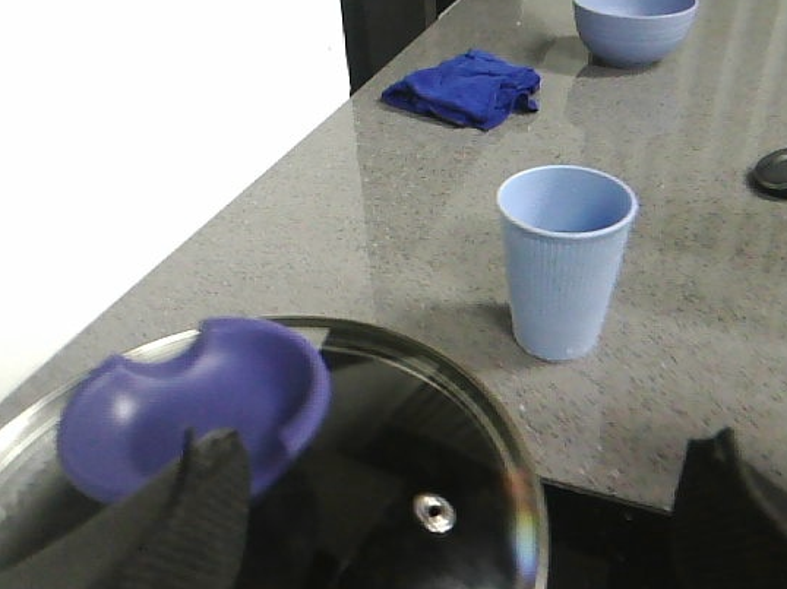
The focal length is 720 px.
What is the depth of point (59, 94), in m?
0.440
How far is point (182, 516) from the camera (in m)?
0.090
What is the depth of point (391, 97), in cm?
81.9
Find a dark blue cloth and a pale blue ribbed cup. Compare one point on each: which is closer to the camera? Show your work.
Dark blue cloth: pixel (473, 89), depth ≈ 77.4 cm
Pale blue ribbed cup: pixel (568, 215), depth ≈ 46.5 cm
Depths: 46.5 < 77.4
Closer to the camera: pale blue ribbed cup
